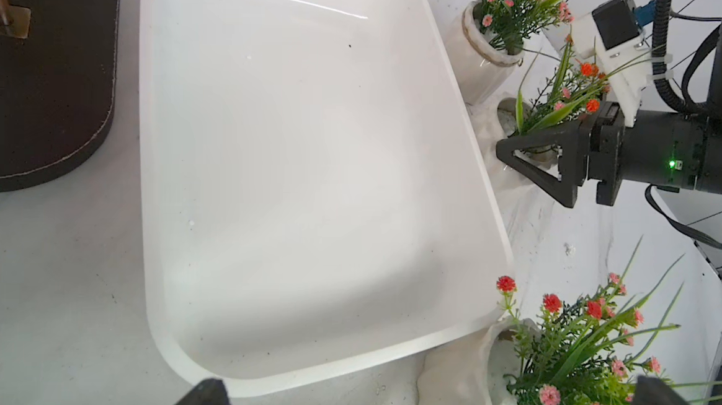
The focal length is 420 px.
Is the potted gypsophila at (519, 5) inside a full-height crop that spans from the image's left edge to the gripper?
no
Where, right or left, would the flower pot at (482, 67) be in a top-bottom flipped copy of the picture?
right
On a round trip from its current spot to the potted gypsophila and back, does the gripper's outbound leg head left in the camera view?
no
